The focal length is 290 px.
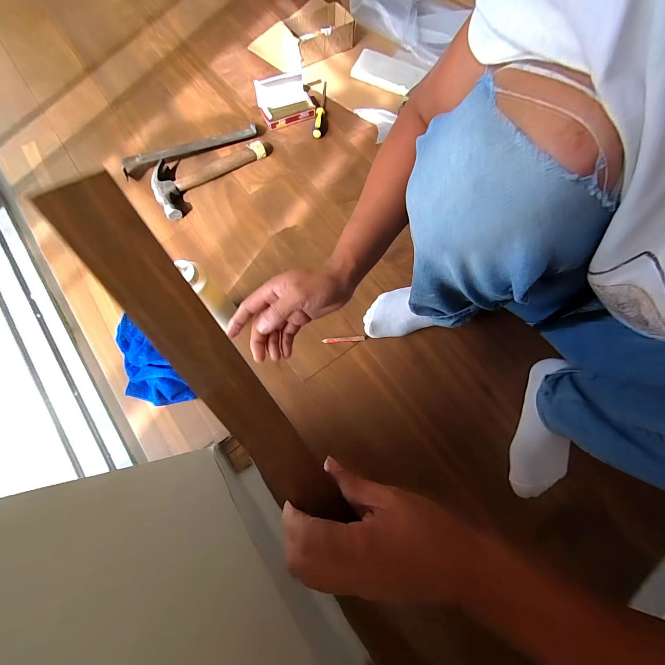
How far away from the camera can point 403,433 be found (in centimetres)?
55.7

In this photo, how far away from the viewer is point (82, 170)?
0.660 m

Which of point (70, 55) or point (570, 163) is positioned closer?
point (570, 163)

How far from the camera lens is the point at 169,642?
45.1 cm

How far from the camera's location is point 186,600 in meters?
0.507

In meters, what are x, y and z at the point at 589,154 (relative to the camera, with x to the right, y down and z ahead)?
(0.129, -0.089, 0.144)

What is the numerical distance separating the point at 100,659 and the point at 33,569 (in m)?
0.198

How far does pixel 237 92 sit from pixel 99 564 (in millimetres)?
1108

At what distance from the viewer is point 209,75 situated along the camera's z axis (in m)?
0.779

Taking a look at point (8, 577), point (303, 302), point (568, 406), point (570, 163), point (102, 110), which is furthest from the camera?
point (102, 110)

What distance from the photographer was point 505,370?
57.1 centimetres

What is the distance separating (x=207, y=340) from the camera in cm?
18.2

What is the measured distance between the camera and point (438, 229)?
0.211m

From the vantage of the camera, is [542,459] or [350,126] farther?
[350,126]

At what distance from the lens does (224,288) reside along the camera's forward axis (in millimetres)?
619

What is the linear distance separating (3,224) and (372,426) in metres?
0.905

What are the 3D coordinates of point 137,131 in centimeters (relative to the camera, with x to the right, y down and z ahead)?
(-49.0, -50.6, 71.8)

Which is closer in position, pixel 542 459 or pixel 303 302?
pixel 303 302

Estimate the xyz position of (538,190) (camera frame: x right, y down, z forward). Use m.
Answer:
(0.115, -0.079, 0.160)

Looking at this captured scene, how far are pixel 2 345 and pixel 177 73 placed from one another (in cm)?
79.7

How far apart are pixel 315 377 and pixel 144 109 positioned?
2.729ft

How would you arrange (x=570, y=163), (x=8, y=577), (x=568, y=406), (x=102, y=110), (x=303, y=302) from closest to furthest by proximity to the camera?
(x=570, y=163)
(x=303, y=302)
(x=568, y=406)
(x=8, y=577)
(x=102, y=110)

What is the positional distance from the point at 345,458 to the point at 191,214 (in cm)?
62.7
